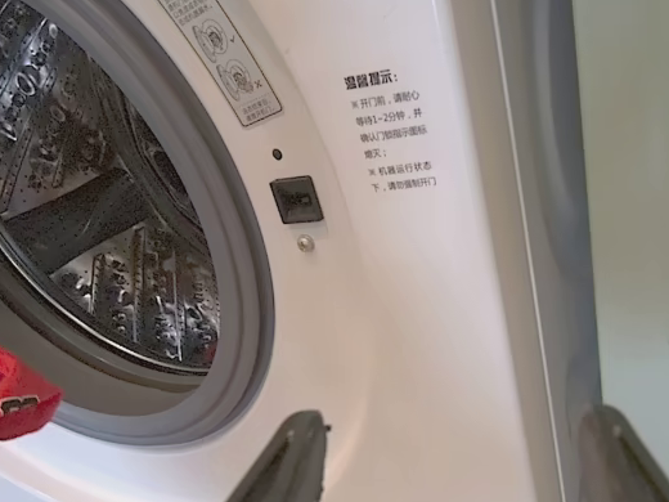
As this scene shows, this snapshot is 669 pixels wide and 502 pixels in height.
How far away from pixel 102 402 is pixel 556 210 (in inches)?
14.81

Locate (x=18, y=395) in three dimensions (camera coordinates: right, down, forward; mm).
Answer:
(-135, 63, 292)

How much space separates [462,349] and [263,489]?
0.710 feet

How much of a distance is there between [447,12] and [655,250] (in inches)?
4.75

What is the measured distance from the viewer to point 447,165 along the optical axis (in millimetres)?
253

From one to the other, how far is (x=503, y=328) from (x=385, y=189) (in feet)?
0.27

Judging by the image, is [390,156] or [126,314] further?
[126,314]

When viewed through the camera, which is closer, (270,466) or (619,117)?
(270,466)

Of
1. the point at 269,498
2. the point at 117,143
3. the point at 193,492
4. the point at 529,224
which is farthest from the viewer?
the point at 117,143

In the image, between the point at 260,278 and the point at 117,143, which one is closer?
the point at 260,278

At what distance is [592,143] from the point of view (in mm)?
230

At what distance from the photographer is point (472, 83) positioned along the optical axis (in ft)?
0.78

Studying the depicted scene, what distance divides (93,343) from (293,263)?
11.61 inches

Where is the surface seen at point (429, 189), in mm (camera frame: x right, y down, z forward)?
(39, -25, 262)

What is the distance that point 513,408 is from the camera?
0.29 metres

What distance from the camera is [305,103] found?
287mm

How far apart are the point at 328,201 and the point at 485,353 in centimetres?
10.3

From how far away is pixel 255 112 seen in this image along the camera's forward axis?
0.30 m

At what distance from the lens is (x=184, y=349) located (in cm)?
59.5

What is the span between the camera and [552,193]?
0.820ft

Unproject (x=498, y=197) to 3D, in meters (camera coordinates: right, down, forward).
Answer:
(0.066, -0.022, 0.254)

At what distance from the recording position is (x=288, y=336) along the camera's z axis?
36.3 cm

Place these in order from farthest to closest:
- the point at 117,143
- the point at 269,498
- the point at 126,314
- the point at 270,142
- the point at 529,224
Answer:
1. the point at 117,143
2. the point at 126,314
3. the point at 270,142
4. the point at 529,224
5. the point at 269,498
